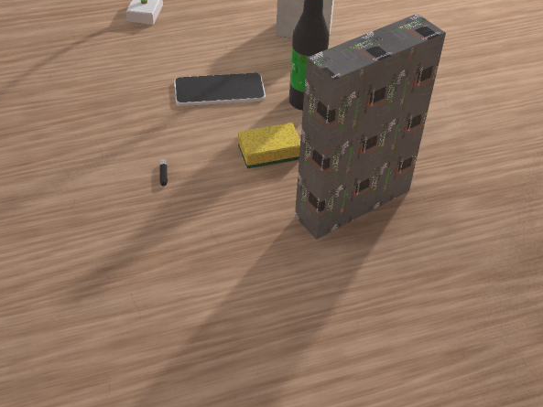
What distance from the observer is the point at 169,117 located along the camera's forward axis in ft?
4.20

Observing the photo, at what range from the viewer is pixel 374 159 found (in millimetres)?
1054

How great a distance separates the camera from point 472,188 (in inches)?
46.50

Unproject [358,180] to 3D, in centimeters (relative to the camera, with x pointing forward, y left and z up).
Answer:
(106.4, -12.3, 3.3)

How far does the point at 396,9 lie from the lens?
5.032 ft

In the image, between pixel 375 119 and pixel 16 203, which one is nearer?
pixel 375 119

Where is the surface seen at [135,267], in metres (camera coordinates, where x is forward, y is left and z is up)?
(1.053, 0.192, -0.090)

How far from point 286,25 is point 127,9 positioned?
0.31 meters

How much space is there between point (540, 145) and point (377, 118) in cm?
40.7

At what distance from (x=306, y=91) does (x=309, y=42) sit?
0.905ft

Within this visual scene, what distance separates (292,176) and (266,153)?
0.182 ft

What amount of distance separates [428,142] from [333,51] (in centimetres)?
38.7

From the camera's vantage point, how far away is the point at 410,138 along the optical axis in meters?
1.08

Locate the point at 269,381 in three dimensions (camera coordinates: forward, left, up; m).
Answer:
(0.936, 0.002, -0.223)

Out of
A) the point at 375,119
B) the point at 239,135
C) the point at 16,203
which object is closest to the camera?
the point at 375,119

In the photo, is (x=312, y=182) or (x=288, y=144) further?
(x=288, y=144)

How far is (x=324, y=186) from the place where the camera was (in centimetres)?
102.0

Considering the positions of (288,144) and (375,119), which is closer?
(375,119)

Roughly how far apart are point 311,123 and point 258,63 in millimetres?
455

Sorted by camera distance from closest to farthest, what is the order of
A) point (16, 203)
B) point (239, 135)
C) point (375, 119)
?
1. point (375, 119)
2. point (16, 203)
3. point (239, 135)

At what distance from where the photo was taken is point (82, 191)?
3.780 ft

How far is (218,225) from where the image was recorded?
1112mm

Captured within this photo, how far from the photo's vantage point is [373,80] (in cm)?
93.4
